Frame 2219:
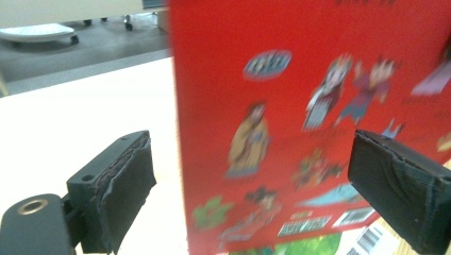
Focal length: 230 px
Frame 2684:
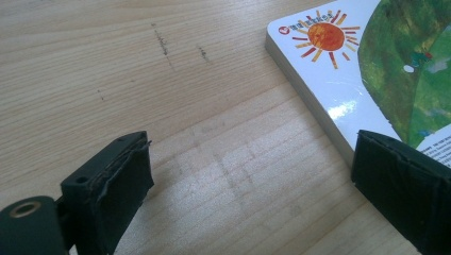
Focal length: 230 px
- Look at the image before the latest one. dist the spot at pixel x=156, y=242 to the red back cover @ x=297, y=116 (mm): 176
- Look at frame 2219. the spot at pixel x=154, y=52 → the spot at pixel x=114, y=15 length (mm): 433
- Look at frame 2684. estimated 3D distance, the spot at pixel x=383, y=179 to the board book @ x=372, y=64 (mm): 80
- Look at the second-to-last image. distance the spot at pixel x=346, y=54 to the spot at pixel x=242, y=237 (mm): 149
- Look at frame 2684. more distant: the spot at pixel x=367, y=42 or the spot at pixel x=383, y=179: spot at pixel x=367, y=42
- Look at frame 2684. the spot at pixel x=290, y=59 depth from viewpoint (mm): 129
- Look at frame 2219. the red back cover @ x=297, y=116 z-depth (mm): 107
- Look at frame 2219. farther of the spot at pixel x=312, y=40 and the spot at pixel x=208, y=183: spot at pixel x=208, y=183
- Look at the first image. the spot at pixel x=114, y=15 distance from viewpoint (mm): 1282
